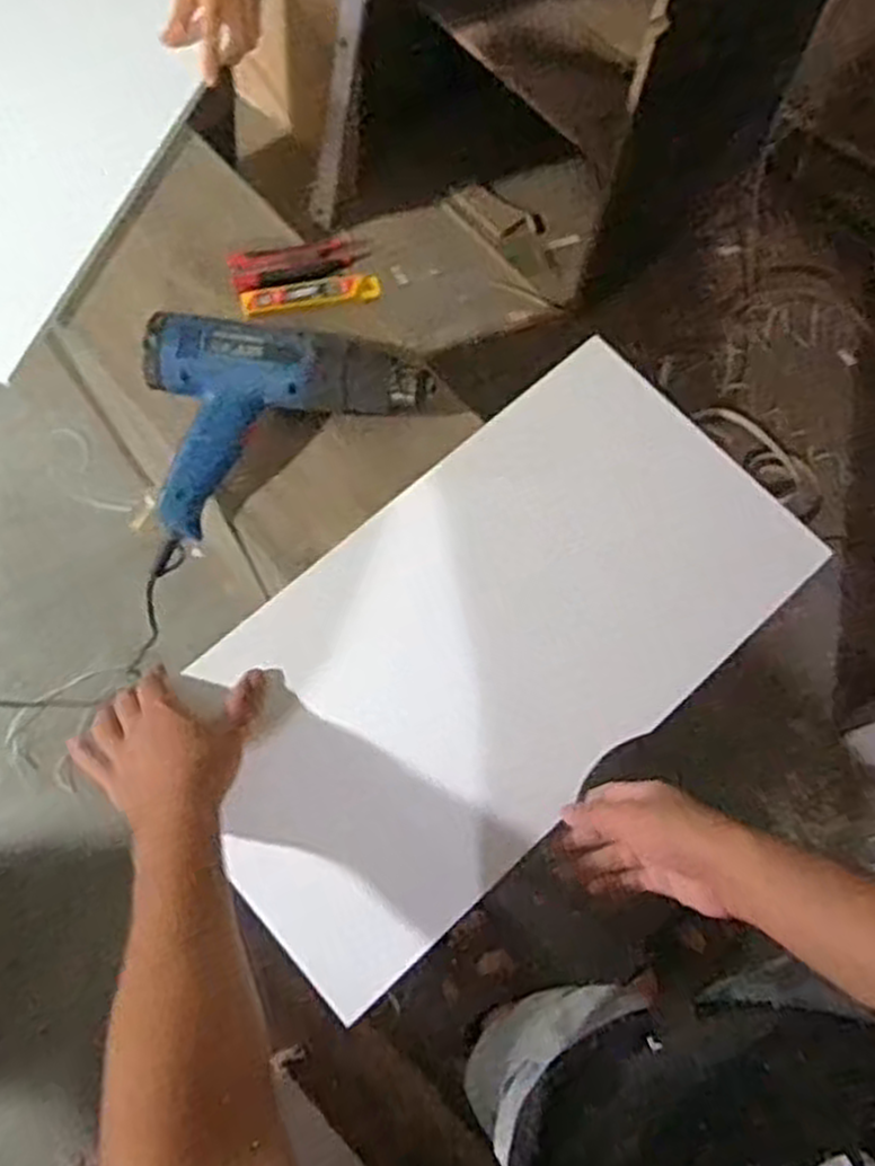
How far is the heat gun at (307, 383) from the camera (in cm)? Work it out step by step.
Edge pixels: (145, 383), (435, 383)
Physical size parallel to the image plane ≈ 25.0 cm
Size in pixels = 435 - 145 = 290 px
Focal length ≈ 900 px
Distance from the camera = focal length · physical size / size in pixels = 900 · 25.0 / 290 = 77.6 cm
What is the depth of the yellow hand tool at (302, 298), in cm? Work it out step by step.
Edge pixels: (239, 304), (382, 286)
Physical size parallel to the image plane ≈ 13.7 cm
Size in pixels = √((382 - 239)² + (304 - 286)²) = 144 px
Distance from the camera = focal length · physical size / size in pixels = 900 · 13.7 / 144 = 85.6 cm
